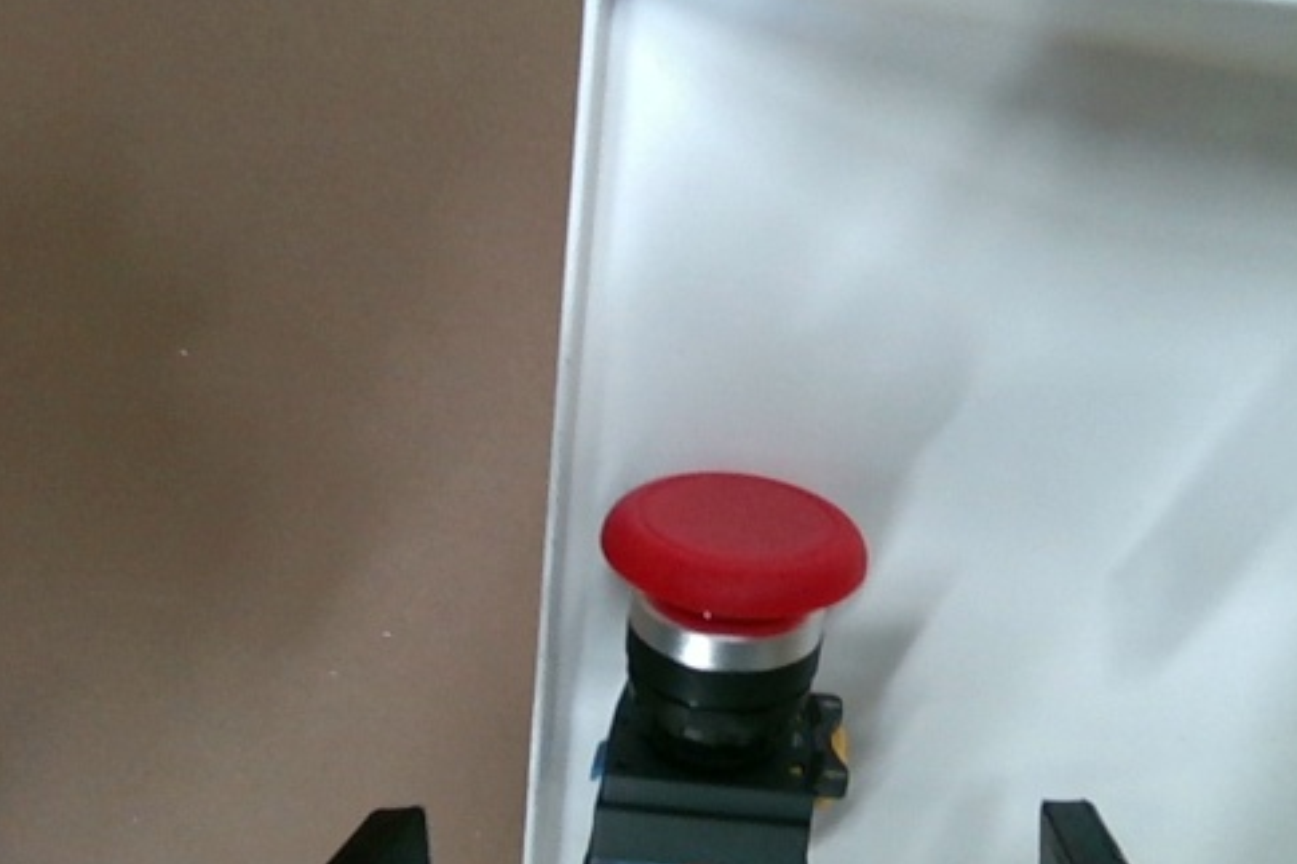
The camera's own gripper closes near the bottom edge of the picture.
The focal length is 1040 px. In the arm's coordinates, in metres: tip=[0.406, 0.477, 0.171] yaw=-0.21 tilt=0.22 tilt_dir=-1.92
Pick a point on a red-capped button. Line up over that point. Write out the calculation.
Red-capped button: pixel (728, 549)
Going straight down, the gripper lands at: (755, 655)
Gap right in the picture ≈ -0.006 m
Gap up in the picture ≈ 0.021 m
Picture right, in the arm's axes = (cos(yaw), sin(yaw)) = (cos(-0.21), sin(-0.21)) = (0.978, -0.208)
Picture up, in the arm's axes = (-sin(yaw), cos(yaw)) = (0.208, 0.978)
Move = gap right × picture right + gap up × picture up = -0.006 × (0.978, -0.208) + 0.021 × (0.208, 0.978) = (-0.001, 0.022) m
Goal = tip + move = (0.406, 0.477) + (-0.001, 0.022) = (0.405, 0.499) m
Distance to move = √((-0.001)² + 0.022²) = 0.022 m
Already lined up (within 0.02 m)? 0.022 ≥ 0.02, so no
